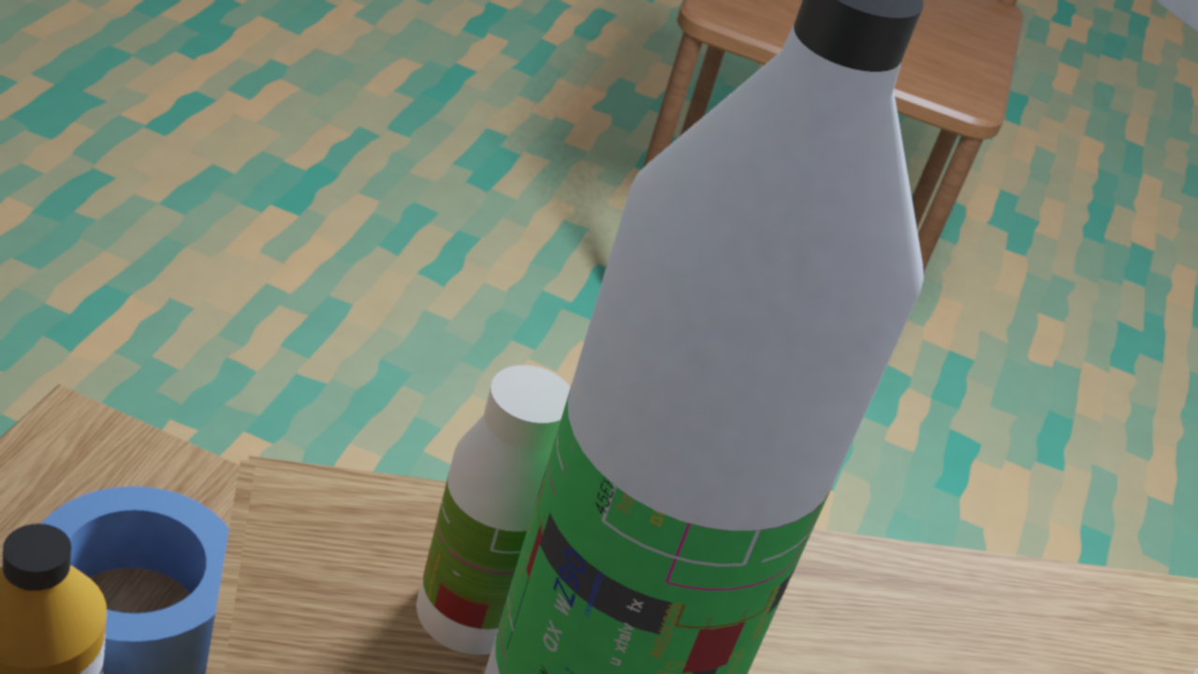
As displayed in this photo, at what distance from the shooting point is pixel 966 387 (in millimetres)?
2392

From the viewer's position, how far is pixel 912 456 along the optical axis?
2.236 meters

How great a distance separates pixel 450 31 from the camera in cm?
285.2

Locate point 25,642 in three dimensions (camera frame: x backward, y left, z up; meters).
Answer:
(-0.750, 0.264, -0.141)

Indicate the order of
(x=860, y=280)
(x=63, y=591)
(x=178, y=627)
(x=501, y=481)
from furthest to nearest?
(x=178, y=627) > (x=63, y=591) > (x=501, y=481) > (x=860, y=280)

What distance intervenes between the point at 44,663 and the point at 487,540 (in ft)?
0.937

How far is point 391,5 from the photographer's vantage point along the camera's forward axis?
2.875 m

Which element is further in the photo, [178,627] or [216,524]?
[216,524]

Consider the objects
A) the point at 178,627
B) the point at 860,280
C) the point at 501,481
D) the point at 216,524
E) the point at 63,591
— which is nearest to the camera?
the point at 860,280

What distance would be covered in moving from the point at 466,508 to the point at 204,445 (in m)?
1.416

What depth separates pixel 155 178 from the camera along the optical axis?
231.7 centimetres

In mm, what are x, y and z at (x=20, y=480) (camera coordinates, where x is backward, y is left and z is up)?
(-977, 348, -86)

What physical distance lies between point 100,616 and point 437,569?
0.252 m

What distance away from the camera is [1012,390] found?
7.915ft

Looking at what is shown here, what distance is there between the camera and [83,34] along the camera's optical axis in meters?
2.565

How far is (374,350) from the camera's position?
7.019ft

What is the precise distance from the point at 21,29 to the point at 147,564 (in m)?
1.816

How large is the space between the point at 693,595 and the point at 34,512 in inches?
23.17

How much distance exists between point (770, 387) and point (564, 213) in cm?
206.0

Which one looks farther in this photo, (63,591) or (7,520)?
(7,520)

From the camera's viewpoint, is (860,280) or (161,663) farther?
(161,663)

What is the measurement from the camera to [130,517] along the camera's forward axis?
920 millimetres

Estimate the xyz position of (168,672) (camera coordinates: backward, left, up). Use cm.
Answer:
(-87.4, 23.1, -18.0)
